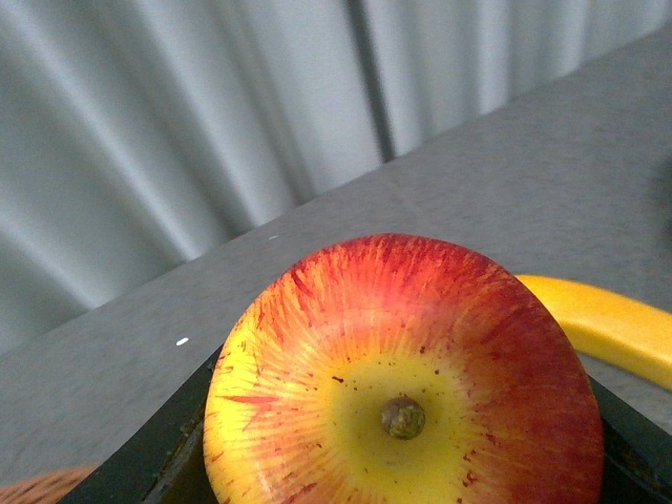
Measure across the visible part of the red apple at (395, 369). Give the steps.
True size ≈ 5.9 cm
Opposite edges: (215, 369), (583, 369)
Apparent size = 583 - 215 = 368 px
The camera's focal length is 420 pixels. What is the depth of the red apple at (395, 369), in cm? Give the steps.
Depth = focal length · true size / apparent size = 420 · 5.9 / 368 = 6.7 cm
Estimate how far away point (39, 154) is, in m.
0.351
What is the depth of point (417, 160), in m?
0.459
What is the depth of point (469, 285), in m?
0.068
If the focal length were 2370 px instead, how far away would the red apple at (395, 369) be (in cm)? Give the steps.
Depth = focal length · true size / apparent size = 2370 · 5.9 / 368 = 38.0 cm
